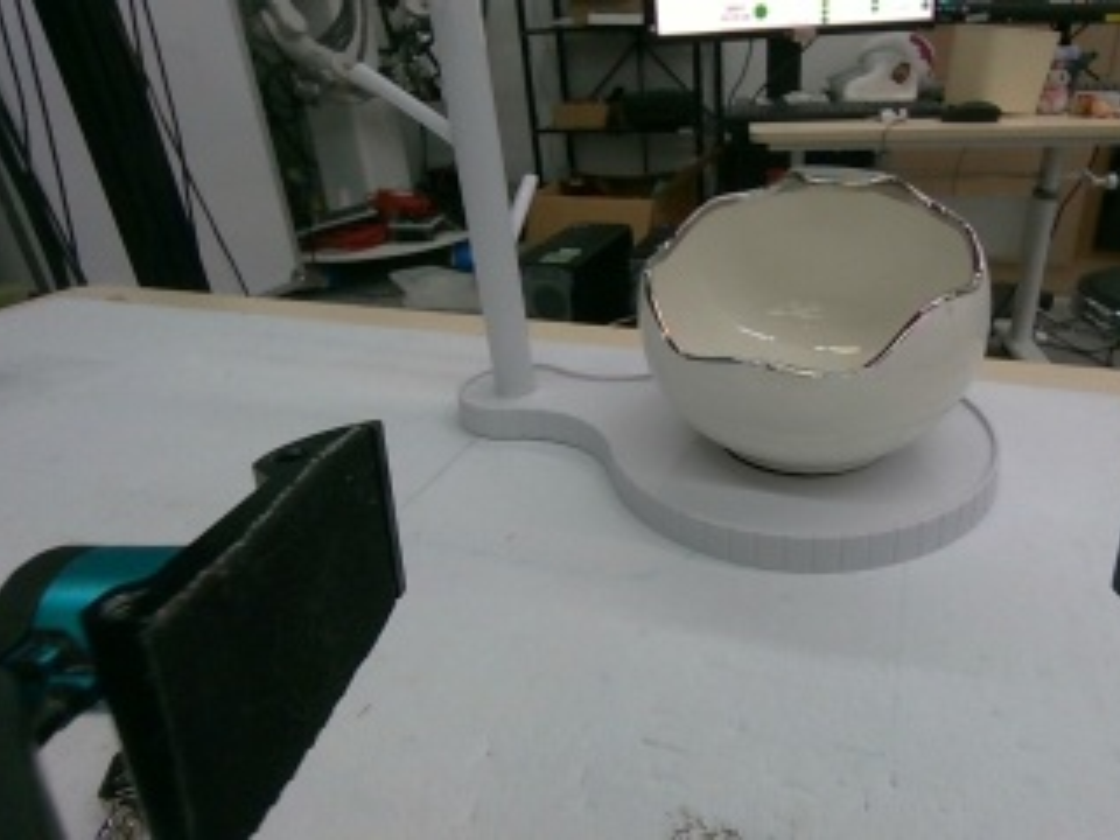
Give me the width of the white egg-shaped bowl at (817, 285), please.
(A) 68 mm
(B) 232 mm
(C) 430 mm
(D) 126 mm
D
The white egg-shaped bowl at (817, 285) is how far from the camera?
(A) 343 mm
(B) 1328 mm
(C) 846 mm
(D) 538 mm
A
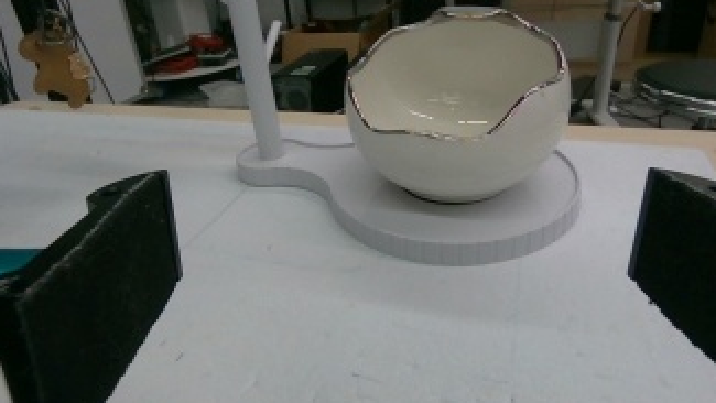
Give me the width of the egg-shaped white bowl at (457, 86), please.
(A) 210 mm
(B) 126 mm
B
The egg-shaped white bowl at (457, 86) is how far from the camera?
(A) 340 mm
(B) 816 mm
(C) 526 mm
(D) 1265 mm
A
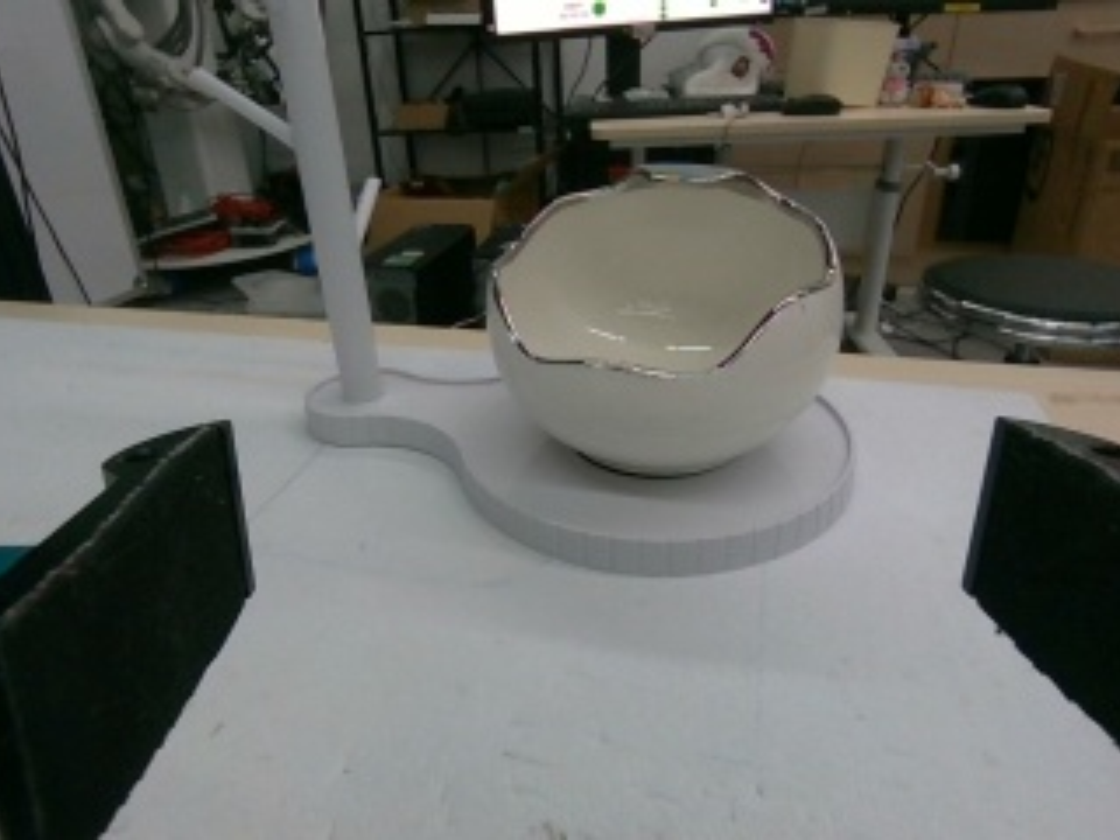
The white egg-shaped bowl at (666, 292) is how far from the camera?
(A) 707 mm
(B) 78 mm
(C) 163 mm
(D) 339 mm
D
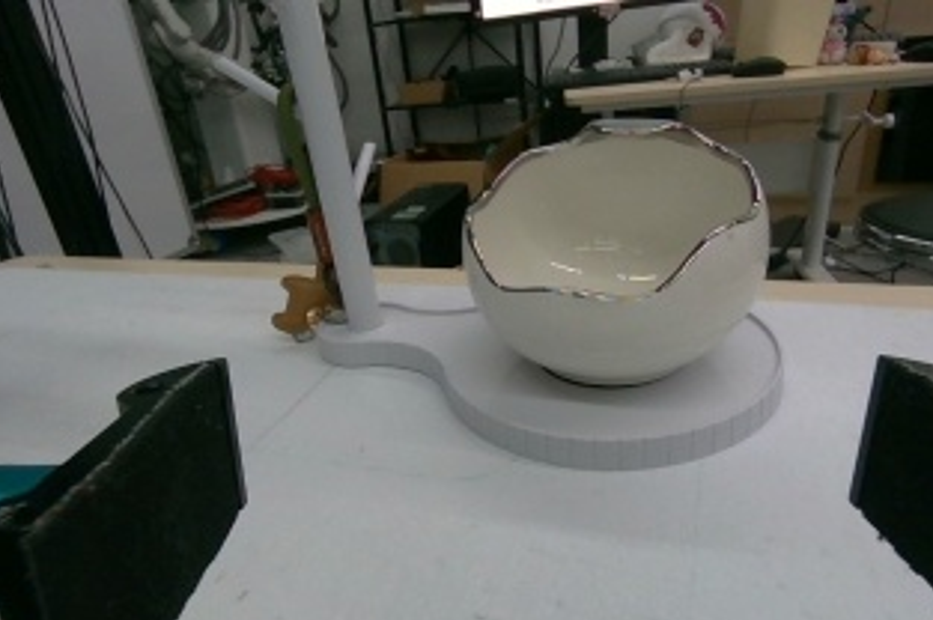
The cardboard box at (409, 171) is how far from the camera?
(A) 2644 mm
(B) 4547 mm
A
